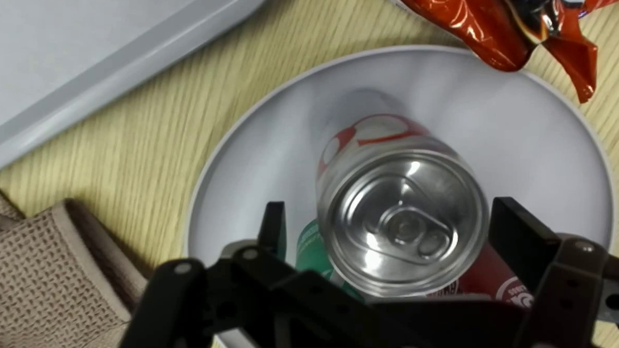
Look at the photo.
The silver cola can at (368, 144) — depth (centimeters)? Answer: 12.4 cm
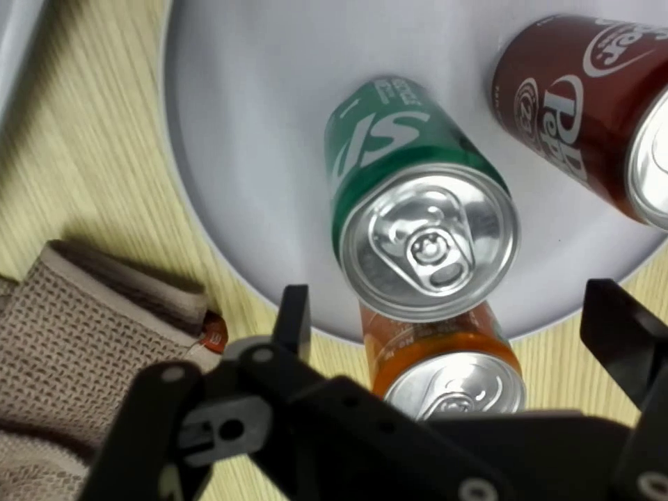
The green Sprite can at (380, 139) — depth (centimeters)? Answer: 15.7 cm
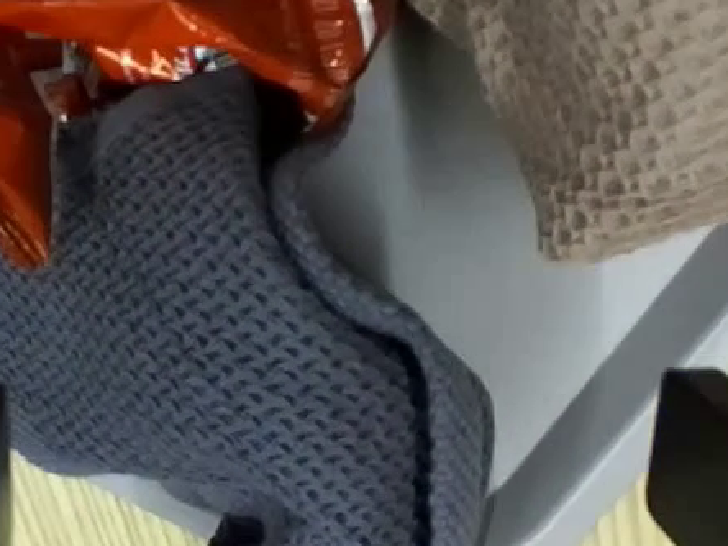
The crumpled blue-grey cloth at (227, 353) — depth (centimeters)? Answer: 24.2 cm
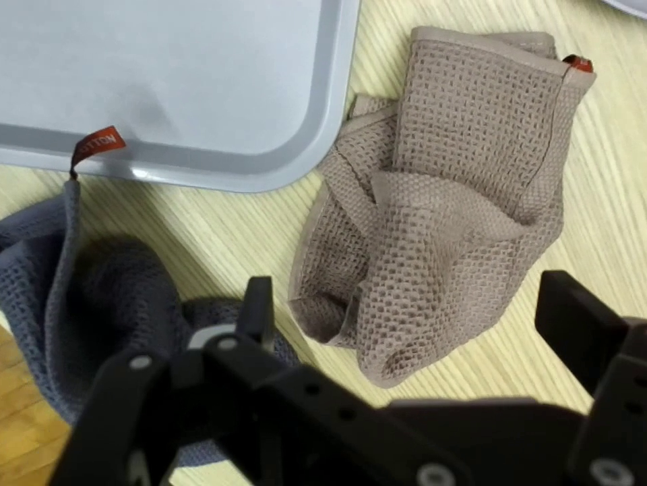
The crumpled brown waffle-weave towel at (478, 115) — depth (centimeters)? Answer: 26.2 cm
